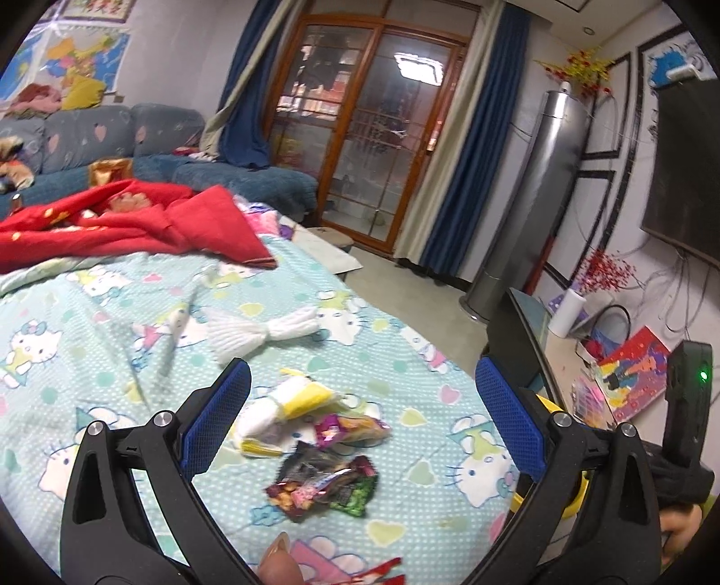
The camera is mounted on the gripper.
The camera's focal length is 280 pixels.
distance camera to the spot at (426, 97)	195.9 cm.
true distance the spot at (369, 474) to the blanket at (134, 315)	30.3 cm.
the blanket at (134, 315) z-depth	24.8 cm.
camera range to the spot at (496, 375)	9.0 cm.
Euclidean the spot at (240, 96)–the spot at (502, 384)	270.0 cm.
